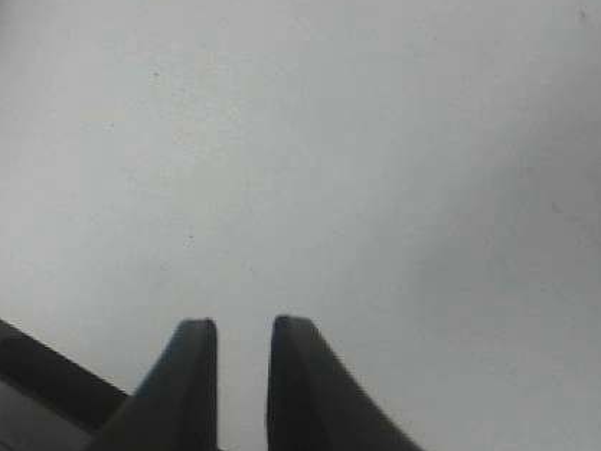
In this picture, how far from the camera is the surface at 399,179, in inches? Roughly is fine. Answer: 11 in or so.
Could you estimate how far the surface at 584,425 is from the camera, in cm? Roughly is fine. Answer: About 27 cm.
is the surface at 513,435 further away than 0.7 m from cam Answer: No
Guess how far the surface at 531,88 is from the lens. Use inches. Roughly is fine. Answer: Somewhere near 10 in.
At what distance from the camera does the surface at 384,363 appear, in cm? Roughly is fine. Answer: Its depth is about 28 cm.
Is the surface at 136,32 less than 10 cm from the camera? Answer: No
